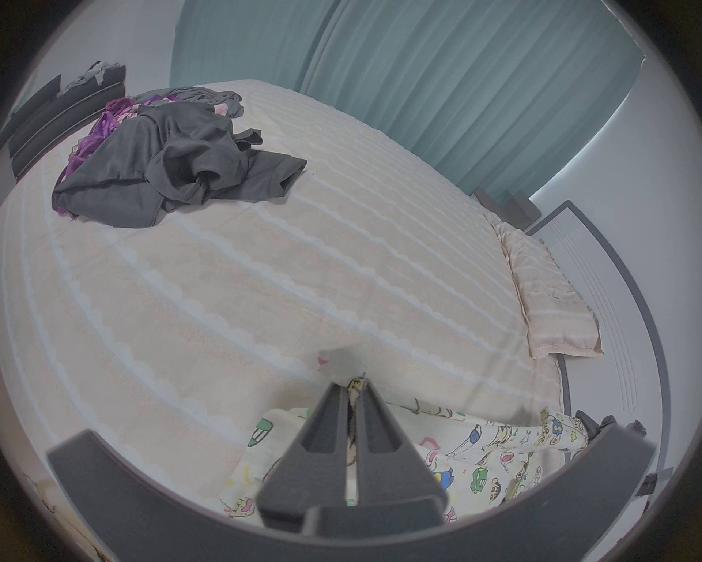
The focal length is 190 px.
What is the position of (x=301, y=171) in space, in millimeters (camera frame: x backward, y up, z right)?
(-323, 207, -92)

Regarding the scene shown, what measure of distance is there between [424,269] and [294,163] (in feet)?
0.979

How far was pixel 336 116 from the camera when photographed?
2.266 ft

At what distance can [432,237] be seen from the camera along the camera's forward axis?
0.417 meters

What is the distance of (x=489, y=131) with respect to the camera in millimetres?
827

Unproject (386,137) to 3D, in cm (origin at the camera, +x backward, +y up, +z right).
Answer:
(-81.7, 73.1, 18.5)

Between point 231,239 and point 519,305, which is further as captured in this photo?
point 519,305

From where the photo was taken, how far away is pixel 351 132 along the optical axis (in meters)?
0.625

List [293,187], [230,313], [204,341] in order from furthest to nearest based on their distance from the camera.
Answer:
[293,187] > [230,313] > [204,341]

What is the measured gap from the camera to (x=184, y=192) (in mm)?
170

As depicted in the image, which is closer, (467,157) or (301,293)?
(301,293)

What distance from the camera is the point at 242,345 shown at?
0.158 meters

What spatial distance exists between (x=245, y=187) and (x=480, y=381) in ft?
1.575

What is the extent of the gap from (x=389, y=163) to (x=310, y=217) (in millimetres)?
476

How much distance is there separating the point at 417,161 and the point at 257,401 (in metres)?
1.039

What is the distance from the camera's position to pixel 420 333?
0.834ft

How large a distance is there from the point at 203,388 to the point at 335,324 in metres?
0.146

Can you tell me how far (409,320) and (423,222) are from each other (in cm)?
28.6

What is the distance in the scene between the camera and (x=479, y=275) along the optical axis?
0.438m

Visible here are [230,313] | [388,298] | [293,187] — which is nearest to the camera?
[230,313]

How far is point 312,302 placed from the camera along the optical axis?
0.211 metres

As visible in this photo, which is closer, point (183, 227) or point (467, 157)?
point (183, 227)

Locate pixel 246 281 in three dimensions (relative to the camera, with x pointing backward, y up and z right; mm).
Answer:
(-189, 0, -111)
